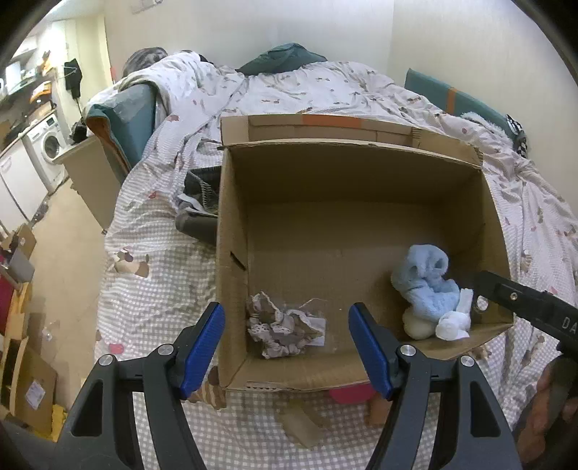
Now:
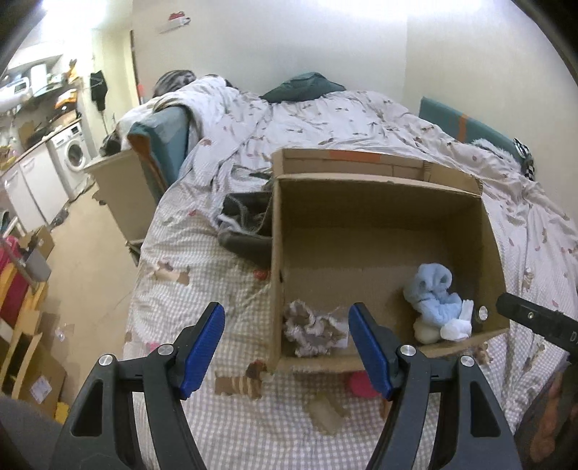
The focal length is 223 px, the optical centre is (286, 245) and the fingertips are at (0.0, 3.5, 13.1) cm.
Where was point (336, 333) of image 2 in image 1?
[309, 331]
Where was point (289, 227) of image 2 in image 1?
[250, 204]
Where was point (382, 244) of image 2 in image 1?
[364, 221]
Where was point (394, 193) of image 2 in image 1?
[378, 160]
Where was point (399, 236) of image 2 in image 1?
[384, 212]
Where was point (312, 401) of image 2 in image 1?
[285, 410]
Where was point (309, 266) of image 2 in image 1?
[278, 249]
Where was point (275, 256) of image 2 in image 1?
[222, 237]
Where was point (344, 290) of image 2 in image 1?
[321, 278]
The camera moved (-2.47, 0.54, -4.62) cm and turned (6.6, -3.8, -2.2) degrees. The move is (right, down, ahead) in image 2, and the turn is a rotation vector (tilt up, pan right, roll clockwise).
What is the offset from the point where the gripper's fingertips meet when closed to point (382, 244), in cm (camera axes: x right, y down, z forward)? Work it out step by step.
In image 1: (364, 221)
Lens distortion: small
With the camera's turn undone = (364, 221) rotated by (-6.6, 3.8, 2.2) degrees = (381, 250)
Disparity in y = 250 − 244 = 6 px, too small to triangulate
Depth by eye ≈ 29.9 cm
Right of the camera ≈ 13.7 cm
Down from the camera ≈ -0.2 cm
Offset = (right, down, depth) − fingertips = (13.7, -0.2, 29.9) − (0.0, 3.5, 13.1) = (13.7, -3.7, 16.8) cm
Would closing now pinch that exact spot? no
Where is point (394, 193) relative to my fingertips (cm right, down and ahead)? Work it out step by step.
In image 1: (378, 160)
Lens distortion: too large to triangulate
Depth by eye ≈ 23.1 cm
Right of the camera ≈ 12.5 cm
Down from the camera ≈ -6.1 cm
Offset = (right, down, depth) − fingertips = (12.5, -6.1, 23.1) − (0.0, 3.5, 13.1) = (12.5, -9.6, 10.0) cm
Would closing now pinch that exact spot? no
